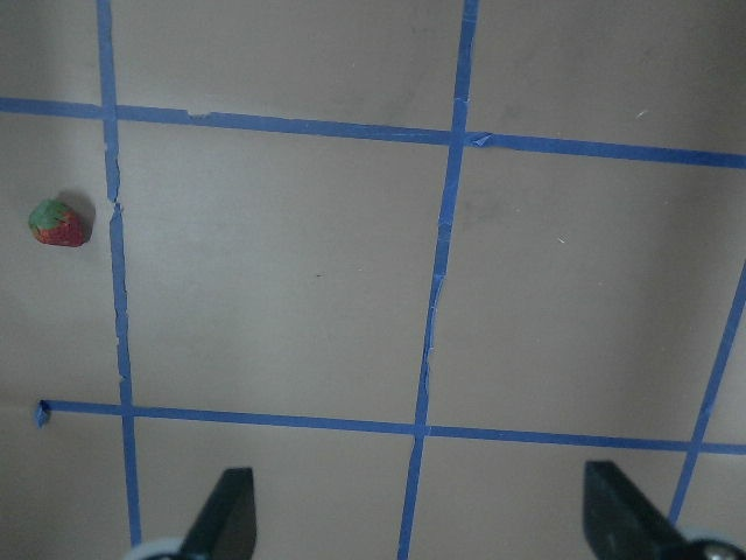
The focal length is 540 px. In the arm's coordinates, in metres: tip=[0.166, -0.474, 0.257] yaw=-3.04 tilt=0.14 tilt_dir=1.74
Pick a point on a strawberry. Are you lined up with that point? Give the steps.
Strawberry: at (55, 224)
Spot straight below the gripper: (390, 276)
Offset right in the image ~ -0.229 m
Offset up in the image ~ 0.049 m
Image right, in the arm's axes = (cos(yaw), sin(yaw)) = (cos(-3.04), sin(-3.04)) = (-0.995, -0.101)
Image up, in the arm's axes = (-sin(yaw), cos(yaw)) = (0.101, -0.995)
Move = offset right * image right + offset up * image up = -0.229 * (-0.995, -0.101) + 0.049 * (0.101, -0.995) = (0.233, -0.026) m
Goal = tip + move = (0.166, -0.474) + (0.233, -0.026) = (0.399, -0.500) m
Length of the move = sqrt(0.233**2 + (-0.026)**2) = 0.234 m
Lined up (within 0.02 m)? 0.234 >= 0.02, so no
